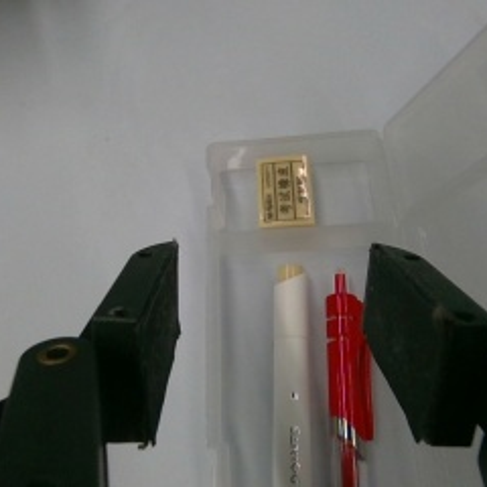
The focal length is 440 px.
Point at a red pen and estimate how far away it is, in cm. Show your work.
Pixel: (350, 360)
Endpoints: (330, 379), (370, 377)
Span in the image = √((370 - 330)² + (379 - 377)²) = 40 px
Physical span ≈ 1.4 cm
Depth = focal length × physical span / span in the image = 440 × 1.4 / 40 = 15.4 cm
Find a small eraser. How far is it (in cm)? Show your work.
Pixel: (285, 181)
Endpoints: (258, 190), (311, 190)
Span in the image = 311 - 258 = 53 px
Physical span ≈ 2.1 cm
Depth = focal length × physical span / span in the image = 440 × 2.1 / 53 = 17.4 cm
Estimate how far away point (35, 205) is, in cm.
20.8
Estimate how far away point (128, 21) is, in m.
0.250
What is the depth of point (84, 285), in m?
0.189
